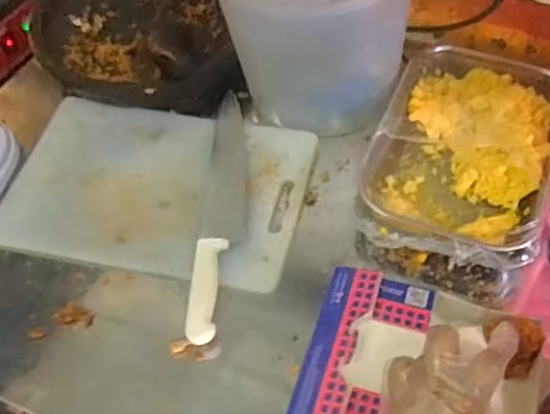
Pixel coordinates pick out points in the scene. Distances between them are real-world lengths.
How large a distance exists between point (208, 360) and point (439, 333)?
28.4cm

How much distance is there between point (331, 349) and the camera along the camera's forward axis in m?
0.585

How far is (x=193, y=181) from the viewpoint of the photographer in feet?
2.601

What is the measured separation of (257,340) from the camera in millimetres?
674

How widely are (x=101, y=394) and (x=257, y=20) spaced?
1.408ft

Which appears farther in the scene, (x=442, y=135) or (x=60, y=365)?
(x=442, y=135)

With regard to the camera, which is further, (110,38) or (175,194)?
(110,38)

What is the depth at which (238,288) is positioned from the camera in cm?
69.2

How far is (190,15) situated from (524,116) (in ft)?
1.617

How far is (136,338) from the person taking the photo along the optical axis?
0.687 m

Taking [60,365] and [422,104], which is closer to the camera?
[60,365]

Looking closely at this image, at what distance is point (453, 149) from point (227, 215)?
0.295 meters

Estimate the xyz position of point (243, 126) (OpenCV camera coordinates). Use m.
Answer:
(-0.037, -0.103, 0.827)

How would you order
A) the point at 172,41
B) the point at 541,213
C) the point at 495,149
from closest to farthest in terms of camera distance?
the point at 541,213 → the point at 495,149 → the point at 172,41

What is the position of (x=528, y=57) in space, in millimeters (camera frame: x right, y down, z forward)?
(351, -206, 824)

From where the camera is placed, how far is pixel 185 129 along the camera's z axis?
84.2 cm

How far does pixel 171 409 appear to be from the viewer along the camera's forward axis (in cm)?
66.1

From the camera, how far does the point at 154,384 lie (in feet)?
2.201

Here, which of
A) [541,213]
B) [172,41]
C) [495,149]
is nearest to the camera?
[541,213]

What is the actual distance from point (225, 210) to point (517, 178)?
350 millimetres

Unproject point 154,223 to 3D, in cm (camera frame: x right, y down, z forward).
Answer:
(-13.8, 2.1, 76.2)

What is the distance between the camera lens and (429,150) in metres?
0.779

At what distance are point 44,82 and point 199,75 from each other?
0.906 feet
